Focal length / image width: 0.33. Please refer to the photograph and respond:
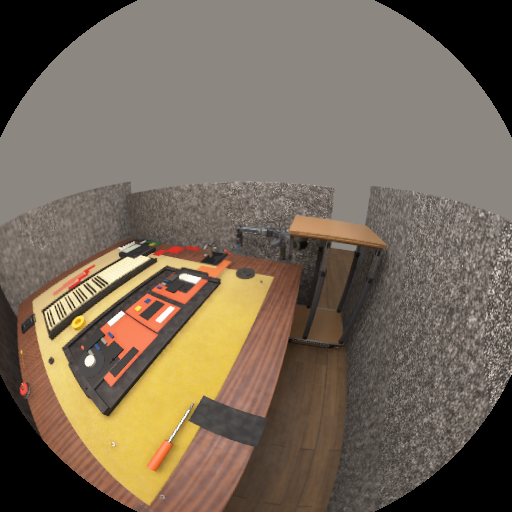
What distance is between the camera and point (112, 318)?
2.878 ft

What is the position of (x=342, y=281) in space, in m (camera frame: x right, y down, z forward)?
(1.586, 0.467, 2.816)

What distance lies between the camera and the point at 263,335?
0.99 m

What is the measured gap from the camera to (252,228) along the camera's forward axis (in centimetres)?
181.5

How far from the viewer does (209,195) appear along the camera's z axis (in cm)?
200.4

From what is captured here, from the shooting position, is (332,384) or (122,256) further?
(122,256)

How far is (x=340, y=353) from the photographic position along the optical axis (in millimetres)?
1509

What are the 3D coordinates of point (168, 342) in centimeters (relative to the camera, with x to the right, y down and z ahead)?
(-53.5, 52.8, 85.0)

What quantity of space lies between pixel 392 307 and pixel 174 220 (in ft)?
9.12

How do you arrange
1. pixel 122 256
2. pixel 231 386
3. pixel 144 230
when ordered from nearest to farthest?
pixel 231 386 < pixel 122 256 < pixel 144 230

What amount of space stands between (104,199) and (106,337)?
2676mm

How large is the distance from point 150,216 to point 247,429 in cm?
305.4

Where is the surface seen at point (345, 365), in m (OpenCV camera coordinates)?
(0.944, 1.155, 1.357)

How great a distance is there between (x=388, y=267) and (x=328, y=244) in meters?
0.54

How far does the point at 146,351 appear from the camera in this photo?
74.2 cm

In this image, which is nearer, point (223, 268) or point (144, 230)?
point (223, 268)

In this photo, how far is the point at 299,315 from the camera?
192.9cm

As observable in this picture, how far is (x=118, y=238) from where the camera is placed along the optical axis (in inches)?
100.11

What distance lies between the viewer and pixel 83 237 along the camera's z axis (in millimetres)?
1789

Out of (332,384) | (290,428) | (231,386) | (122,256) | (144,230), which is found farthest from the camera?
(144,230)

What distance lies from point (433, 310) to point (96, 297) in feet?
7.83

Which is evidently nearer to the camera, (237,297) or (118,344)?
(118,344)

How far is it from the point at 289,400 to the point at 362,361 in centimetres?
71.9
